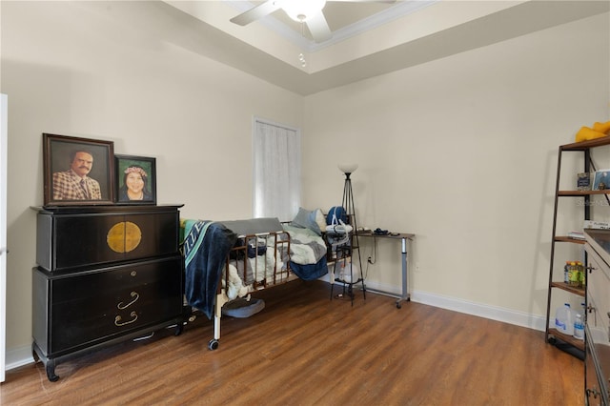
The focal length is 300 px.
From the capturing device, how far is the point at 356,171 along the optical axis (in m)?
3.96

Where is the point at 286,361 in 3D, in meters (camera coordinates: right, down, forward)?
(-0.13, 1.13, 2.17)

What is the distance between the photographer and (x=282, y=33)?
3.34 m

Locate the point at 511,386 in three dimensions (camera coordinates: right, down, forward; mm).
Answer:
(1291, 1148, 1896)

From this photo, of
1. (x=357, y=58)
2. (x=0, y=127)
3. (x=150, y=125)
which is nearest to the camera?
(x=0, y=127)

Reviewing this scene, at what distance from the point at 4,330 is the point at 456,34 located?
4.10 m

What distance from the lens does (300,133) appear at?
14.8ft

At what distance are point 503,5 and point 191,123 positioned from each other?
117 inches

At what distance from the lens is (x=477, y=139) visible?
3072 millimetres

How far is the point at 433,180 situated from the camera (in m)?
3.35

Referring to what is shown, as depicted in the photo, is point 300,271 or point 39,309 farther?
point 300,271

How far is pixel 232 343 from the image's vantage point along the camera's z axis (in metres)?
2.43

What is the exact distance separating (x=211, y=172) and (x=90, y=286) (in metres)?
1.62

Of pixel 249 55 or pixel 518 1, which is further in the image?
pixel 249 55

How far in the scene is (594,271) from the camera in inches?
52.2

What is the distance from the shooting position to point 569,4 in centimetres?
238

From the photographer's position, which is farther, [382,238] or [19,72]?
[382,238]

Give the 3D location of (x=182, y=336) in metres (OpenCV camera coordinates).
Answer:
(-1.03, 1.13, 2.55)

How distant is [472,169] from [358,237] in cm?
155

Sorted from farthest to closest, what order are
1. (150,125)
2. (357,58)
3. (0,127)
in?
(357,58), (150,125), (0,127)

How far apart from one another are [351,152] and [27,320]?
354 cm

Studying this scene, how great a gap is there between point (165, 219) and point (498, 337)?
9.67 feet

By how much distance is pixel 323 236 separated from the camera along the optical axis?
11.7 feet
